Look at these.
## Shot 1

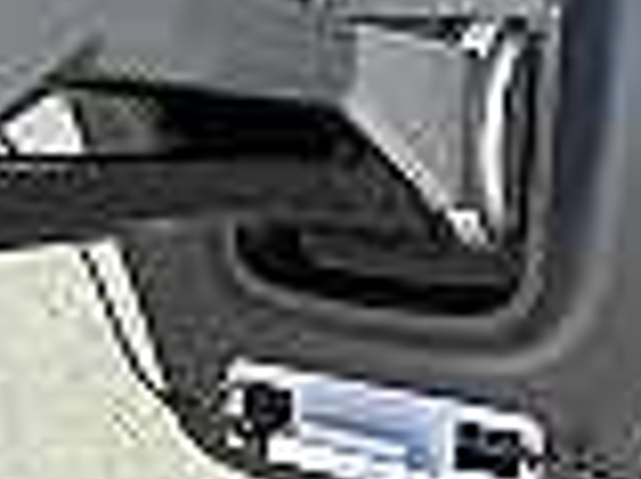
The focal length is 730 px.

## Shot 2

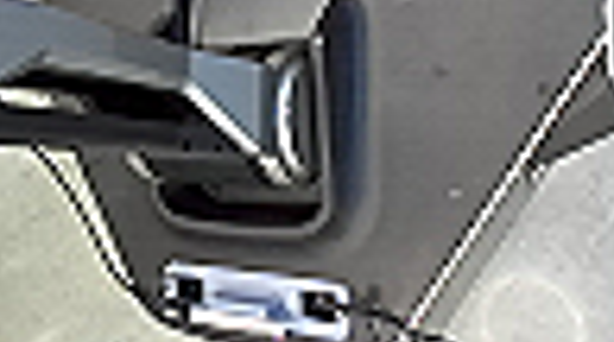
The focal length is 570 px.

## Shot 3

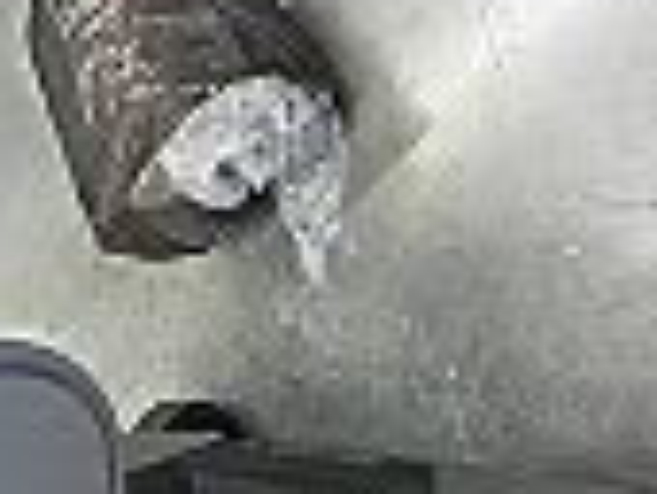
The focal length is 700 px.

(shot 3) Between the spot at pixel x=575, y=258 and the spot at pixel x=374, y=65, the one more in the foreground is the spot at pixel x=575, y=258.
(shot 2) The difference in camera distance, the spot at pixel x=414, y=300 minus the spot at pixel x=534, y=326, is -12 in.
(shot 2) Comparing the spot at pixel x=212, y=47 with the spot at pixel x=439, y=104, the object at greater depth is the spot at pixel x=212, y=47.
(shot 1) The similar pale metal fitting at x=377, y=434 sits 18 in from the camera.
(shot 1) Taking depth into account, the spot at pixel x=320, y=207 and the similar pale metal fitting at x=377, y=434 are 8 in apart.
